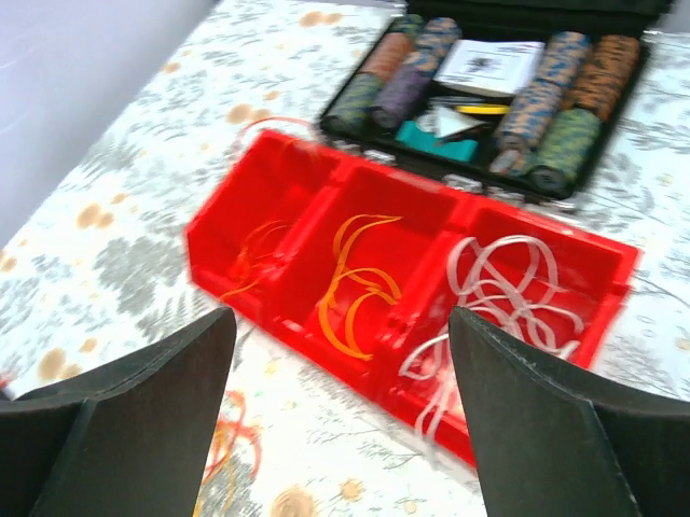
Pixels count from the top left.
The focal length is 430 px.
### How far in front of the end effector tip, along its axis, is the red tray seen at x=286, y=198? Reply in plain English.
0.297 m from the fingertips.

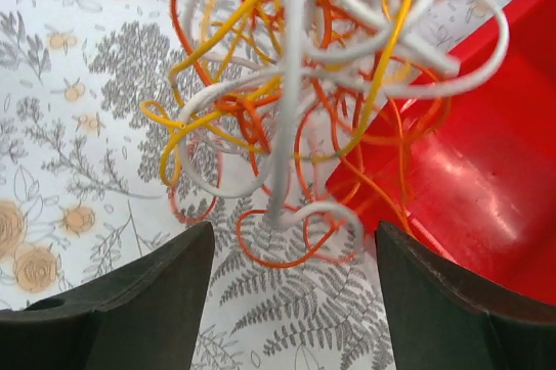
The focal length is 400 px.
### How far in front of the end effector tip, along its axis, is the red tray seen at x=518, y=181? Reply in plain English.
0.078 m from the fingertips.

